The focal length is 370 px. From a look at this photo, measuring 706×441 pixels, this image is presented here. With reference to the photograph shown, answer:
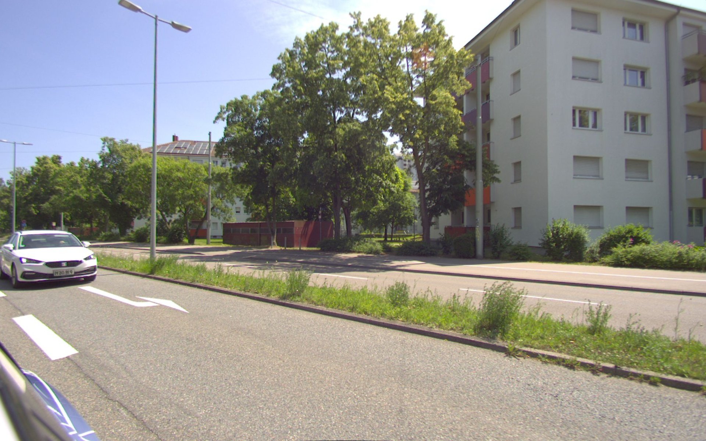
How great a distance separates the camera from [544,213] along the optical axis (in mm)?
19674

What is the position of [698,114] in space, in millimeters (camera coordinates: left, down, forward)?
(-20606, -5974, 21571)

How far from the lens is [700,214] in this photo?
71.2ft

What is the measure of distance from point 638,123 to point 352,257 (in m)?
18.3

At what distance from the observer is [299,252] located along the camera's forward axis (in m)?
25.7

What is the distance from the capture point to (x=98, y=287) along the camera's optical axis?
9.49m

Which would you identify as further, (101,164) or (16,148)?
(101,164)

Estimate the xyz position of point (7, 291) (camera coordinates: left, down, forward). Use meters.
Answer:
(8.50, 1.75, 9.16)

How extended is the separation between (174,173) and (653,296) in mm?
39090

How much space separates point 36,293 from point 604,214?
80.7 ft

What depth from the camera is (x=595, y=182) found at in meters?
20.2

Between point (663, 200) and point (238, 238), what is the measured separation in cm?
3273

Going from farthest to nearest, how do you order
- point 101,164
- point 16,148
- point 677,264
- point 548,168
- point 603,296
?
point 101,164, point 16,148, point 548,168, point 677,264, point 603,296

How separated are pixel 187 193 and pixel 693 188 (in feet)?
124

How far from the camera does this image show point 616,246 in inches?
588

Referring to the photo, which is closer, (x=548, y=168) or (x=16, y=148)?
(x=548, y=168)

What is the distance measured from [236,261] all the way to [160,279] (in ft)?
33.3

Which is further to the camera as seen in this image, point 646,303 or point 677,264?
point 677,264

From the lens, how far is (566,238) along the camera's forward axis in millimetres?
15795

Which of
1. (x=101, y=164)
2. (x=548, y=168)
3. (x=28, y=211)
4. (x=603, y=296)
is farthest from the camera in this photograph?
(x=28, y=211)

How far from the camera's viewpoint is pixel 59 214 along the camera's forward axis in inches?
2680

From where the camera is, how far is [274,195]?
2960 cm

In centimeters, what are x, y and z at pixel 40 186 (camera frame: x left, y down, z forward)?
(6442, -673, 7692)
